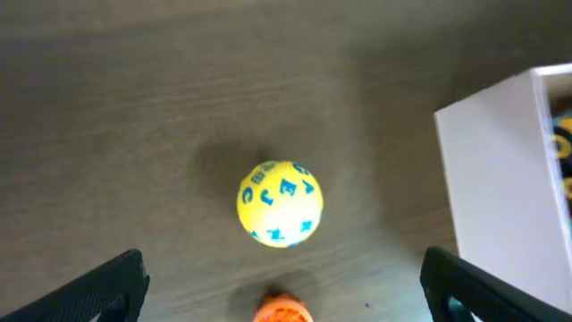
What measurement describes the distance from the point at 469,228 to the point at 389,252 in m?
0.07

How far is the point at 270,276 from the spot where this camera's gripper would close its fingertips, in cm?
17.4

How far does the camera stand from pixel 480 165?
0.23 m

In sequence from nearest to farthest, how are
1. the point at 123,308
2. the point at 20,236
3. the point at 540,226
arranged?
the point at 123,308, the point at 540,226, the point at 20,236

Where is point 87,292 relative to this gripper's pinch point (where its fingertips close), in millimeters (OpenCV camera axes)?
(-46, -3, -27)

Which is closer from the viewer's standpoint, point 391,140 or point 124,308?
point 124,308

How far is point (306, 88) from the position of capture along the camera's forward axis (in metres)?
0.27

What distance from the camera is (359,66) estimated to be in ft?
0.92

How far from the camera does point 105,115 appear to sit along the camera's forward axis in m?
0.26

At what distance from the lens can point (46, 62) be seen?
259 mm

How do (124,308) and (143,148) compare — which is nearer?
(124,308)

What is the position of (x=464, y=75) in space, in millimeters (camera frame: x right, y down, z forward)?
(176, -86, 286)

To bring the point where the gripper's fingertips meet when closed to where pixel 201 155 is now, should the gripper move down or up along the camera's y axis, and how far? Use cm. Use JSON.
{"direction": "up", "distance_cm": 4.0}

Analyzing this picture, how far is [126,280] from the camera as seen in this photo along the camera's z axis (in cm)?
8.4

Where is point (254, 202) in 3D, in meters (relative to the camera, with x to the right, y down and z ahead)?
(-0.023, 0.028, 0.202)

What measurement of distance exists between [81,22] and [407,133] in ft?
1.05

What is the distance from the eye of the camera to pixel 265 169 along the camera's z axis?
0.691 ft

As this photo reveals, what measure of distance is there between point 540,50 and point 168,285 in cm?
42.6

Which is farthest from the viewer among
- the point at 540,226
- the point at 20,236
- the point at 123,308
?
the point at 20,236

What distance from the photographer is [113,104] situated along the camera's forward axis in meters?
0.26

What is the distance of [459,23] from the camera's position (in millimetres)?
291

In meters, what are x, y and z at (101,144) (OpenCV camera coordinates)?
(-0.165, -0.015, 0.256)

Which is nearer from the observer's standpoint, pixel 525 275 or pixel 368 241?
pixel 525 275

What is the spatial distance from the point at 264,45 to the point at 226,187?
0.14 metres

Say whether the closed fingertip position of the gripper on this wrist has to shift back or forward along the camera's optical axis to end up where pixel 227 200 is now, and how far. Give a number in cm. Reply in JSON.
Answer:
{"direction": "forward", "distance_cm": 16.3}

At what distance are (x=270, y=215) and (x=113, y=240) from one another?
5.95 inches
